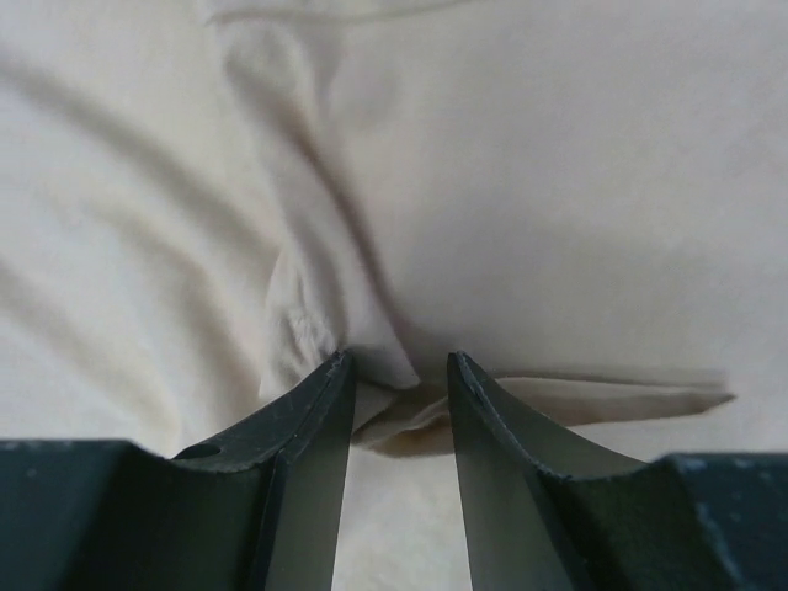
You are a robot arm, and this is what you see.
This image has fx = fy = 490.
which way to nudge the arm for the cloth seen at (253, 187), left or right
left
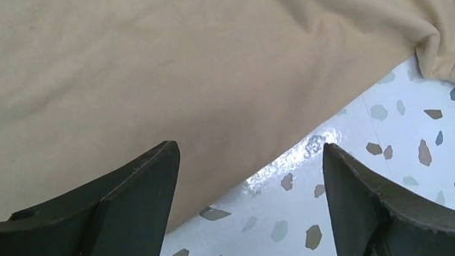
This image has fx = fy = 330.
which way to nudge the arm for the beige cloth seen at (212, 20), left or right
left
